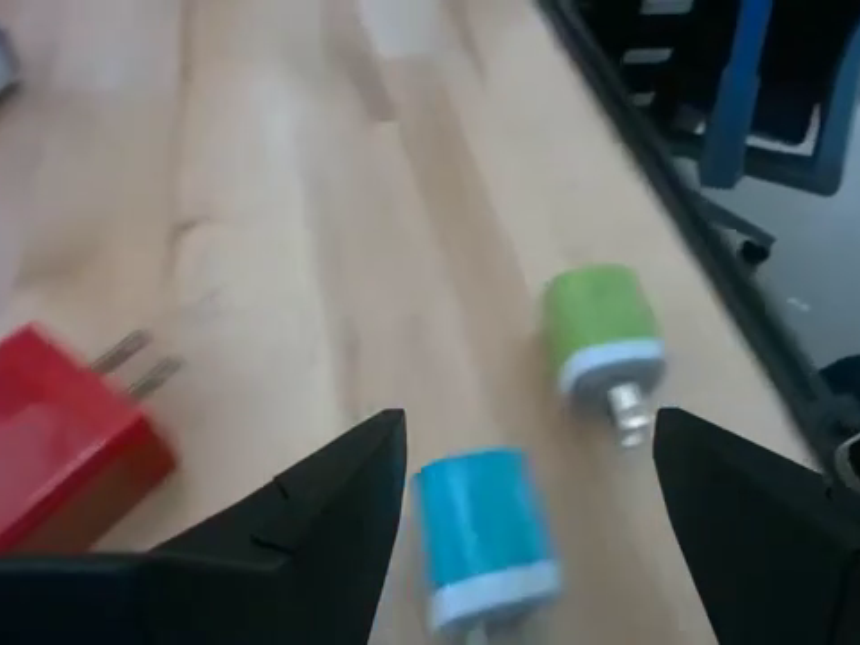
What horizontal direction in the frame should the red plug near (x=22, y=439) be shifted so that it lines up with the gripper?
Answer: Right.
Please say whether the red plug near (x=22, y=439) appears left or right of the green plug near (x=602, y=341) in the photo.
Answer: Left.
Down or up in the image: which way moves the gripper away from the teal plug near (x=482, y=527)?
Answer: Up.
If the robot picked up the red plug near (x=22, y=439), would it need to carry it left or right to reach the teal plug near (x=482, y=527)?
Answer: Right.
